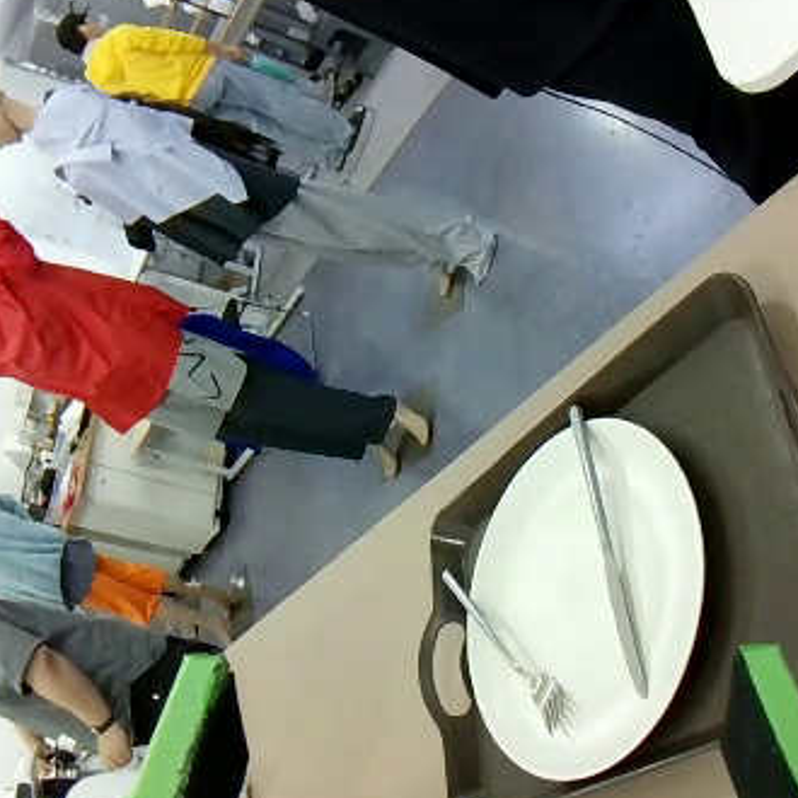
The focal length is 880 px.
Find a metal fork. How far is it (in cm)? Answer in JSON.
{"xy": [542, 687], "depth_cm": 62.3}
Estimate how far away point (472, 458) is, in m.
0.826
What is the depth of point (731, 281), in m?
0.545
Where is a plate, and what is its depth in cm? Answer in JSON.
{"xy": [538, 579], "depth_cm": 66.4}
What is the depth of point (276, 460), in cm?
402.7
